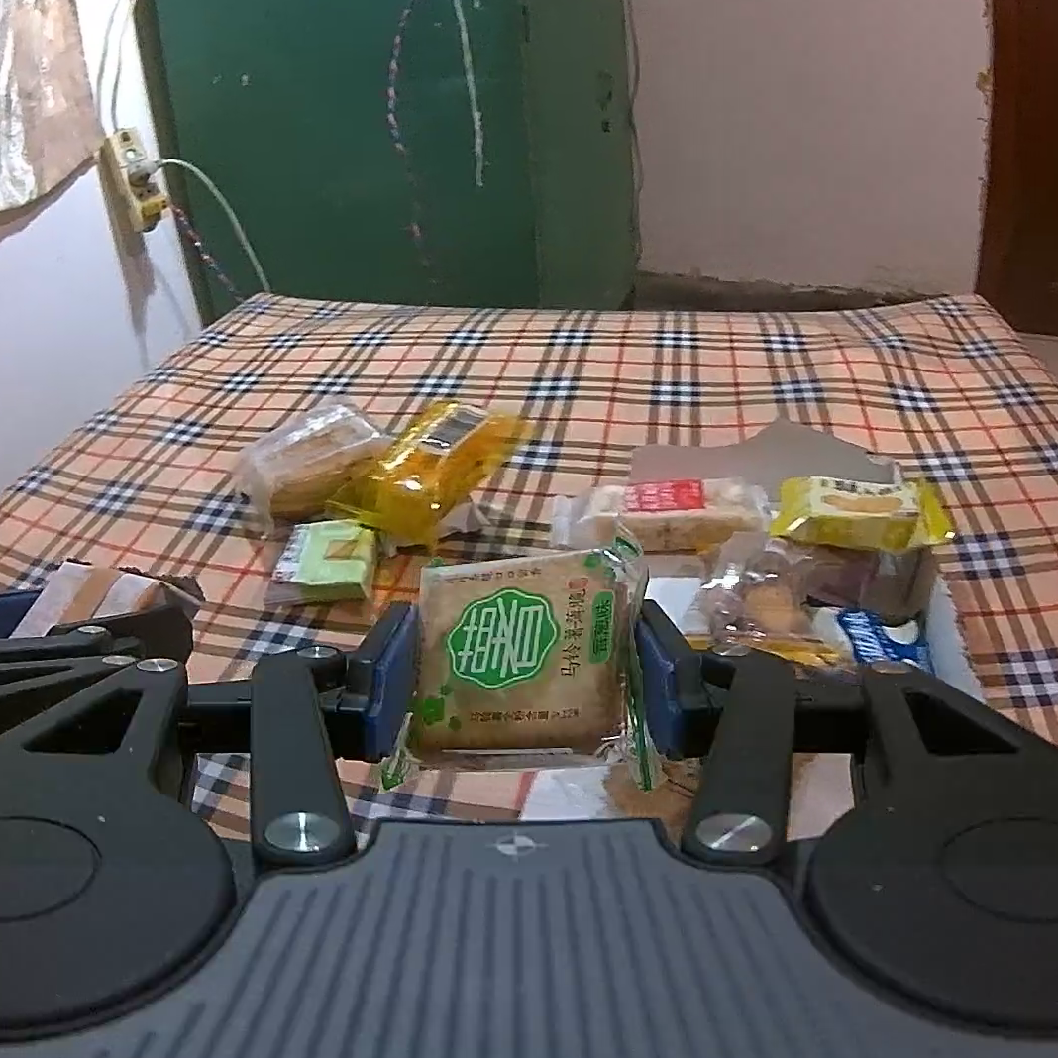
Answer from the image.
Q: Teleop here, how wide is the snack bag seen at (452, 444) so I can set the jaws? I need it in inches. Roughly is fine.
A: 2 in.
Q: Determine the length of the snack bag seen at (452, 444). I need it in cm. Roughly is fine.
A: 9 cm.
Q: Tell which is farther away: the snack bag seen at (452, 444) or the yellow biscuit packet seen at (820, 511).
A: The snack bag.
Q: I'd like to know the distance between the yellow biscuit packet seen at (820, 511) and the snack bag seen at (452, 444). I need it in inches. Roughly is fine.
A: 8 in.
